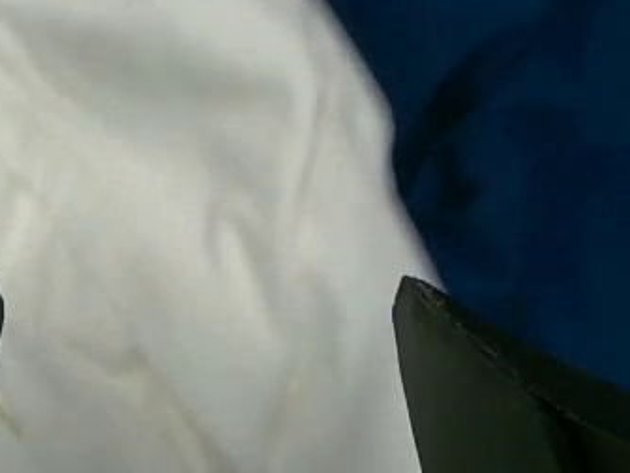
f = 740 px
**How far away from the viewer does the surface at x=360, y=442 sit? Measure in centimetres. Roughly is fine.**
24 cm

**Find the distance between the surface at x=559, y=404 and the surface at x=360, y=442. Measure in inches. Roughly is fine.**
6 in

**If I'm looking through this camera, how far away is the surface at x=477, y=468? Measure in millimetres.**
107 mm

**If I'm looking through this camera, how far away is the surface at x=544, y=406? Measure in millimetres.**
89 mm

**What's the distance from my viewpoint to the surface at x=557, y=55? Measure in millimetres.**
266 mm

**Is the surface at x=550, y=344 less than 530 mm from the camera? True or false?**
true

